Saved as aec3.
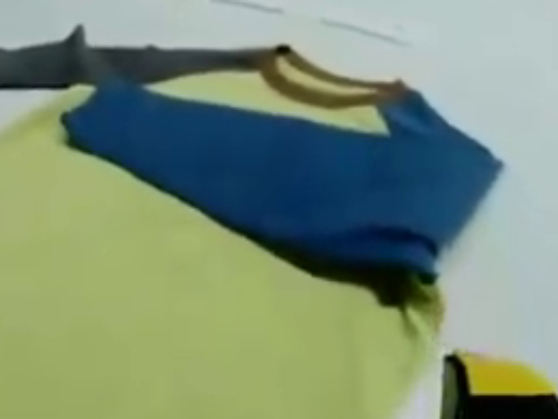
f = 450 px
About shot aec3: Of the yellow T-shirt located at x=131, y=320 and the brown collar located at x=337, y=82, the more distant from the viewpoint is the brown collar.
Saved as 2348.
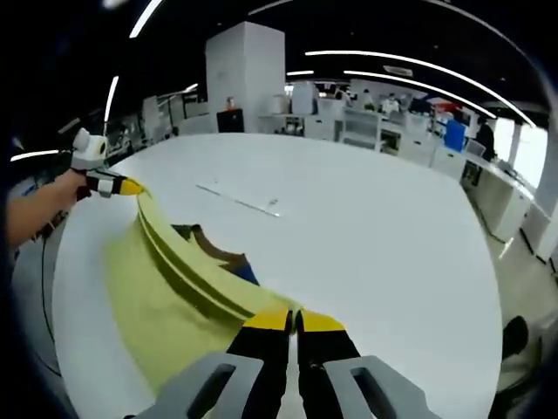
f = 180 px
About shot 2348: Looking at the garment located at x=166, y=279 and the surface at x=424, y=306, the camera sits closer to the surface at x=424, y=306.
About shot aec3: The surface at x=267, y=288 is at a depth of 0.232 m.
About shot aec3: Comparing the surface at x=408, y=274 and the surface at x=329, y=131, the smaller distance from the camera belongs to the surface at x=408, y=274.
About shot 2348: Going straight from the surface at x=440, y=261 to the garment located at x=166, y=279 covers 0.406 m.
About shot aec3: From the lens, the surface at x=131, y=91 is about 0.360 m away.
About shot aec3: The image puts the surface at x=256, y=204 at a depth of 0.270 m.
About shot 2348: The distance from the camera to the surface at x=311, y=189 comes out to 0.400 m.
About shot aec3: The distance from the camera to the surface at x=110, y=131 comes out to 0.321 m.
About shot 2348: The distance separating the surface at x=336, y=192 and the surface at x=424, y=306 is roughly 0.282 m.
